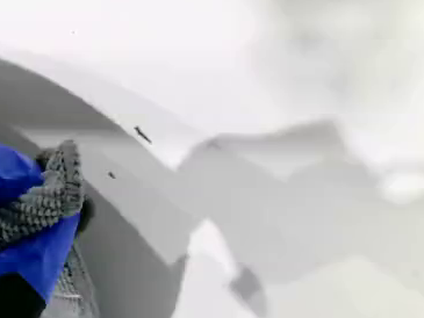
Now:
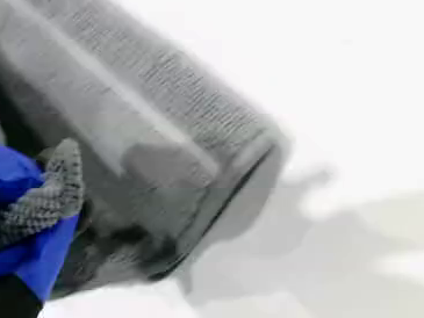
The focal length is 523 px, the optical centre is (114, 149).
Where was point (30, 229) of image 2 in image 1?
moved
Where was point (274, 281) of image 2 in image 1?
out of view
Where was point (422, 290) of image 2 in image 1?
out of view
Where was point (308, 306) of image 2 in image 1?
out of view
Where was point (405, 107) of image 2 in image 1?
out of view
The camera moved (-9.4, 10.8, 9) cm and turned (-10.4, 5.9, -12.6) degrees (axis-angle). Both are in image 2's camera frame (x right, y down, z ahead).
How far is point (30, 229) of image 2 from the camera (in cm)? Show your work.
Match in image 1: it moved, so can't triangulate
Depth by eye ≈ 12.4 cm
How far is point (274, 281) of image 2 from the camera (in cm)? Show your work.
Match in image 1: out of view, so can't triangulate
Depth by eye ≈ 17.4 cm
